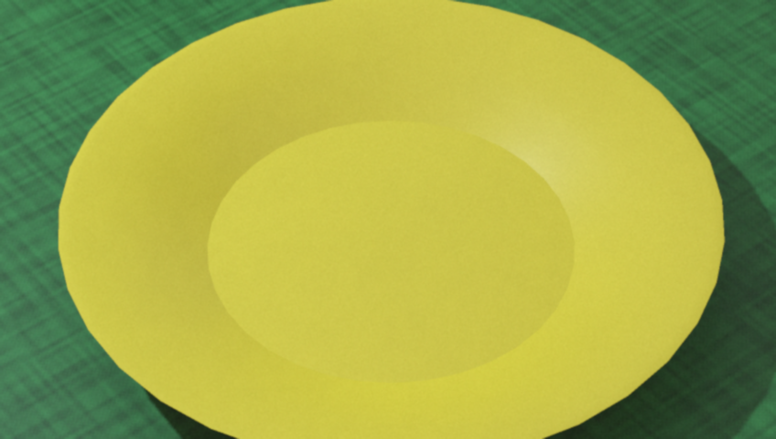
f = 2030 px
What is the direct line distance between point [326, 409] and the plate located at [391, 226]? Around 2.8 inches
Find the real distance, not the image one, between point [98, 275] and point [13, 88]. Around 3.9 inches
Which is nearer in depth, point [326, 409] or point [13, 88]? Point [326, 409]
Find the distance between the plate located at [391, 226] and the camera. Around 21.1 inches
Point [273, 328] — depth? Around 20.1 inches
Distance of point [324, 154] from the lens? Around 21.9 inches
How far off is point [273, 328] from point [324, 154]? Around 2.6 inches
